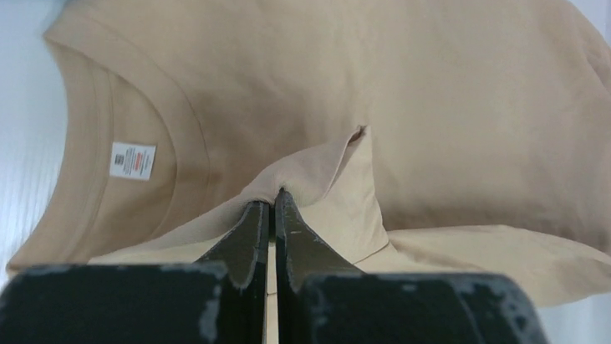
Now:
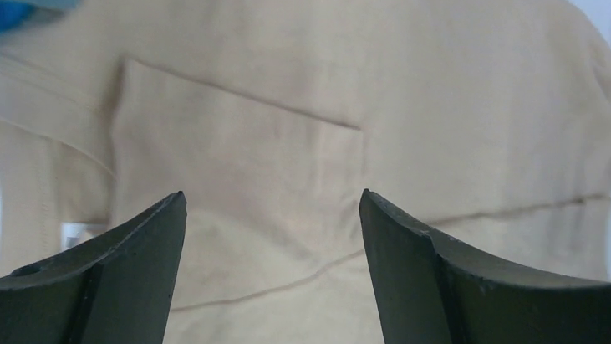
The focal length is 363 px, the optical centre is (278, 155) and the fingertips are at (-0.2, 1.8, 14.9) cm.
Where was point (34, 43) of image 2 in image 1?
out of view
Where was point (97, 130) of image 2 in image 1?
[145, 69]
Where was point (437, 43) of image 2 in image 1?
[433, 24]
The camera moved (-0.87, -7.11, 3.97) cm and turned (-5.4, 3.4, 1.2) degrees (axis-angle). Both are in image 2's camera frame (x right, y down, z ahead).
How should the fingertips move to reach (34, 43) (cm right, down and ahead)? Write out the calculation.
In image 1: out of view, so can't triangulate
Depth by eye: about 19.5 cm
Right of the camera: about -13.3 cm
Down from the camera: about -6.1 cm
From the fingertips = (right, down, depth) - fingertips = (-13.3, -6.1, 19.5) - (-0.2, 1.8, 14.9) = (-13.1, -7.9, 4.6) cm
Between the fingers? no
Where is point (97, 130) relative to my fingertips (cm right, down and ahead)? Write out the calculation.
In image 1: (145, 69)
Lens distortion: small
Corrected for the turn = (145, 69) rotated by (5.4, -3.4, -1.2) degrees = (114, 33)
Parallax in y = 33 - 130 = -97 px
Pixels from centre = 33 - 155 = -122 px
Depth = (focal length * move down - pixels from centre * move ahead) / parallax = (363 * (-7.11) - (-122) * 3.97) / (-97) = (-2580.93 - (-484.34)) / (-97) = -2096.59 / (-97) = 21.6 cm
Right of the camera: about -10.9 cm
Down from the camera: about -1.4 cm
From the fingertips = (right, down, depth) - fingertips = (-10.9, -1.4, 21.6) - (-0.2, 1.8, 14.9) = (-10.7, -3.2, 6.7) cm
Between the fingers? no
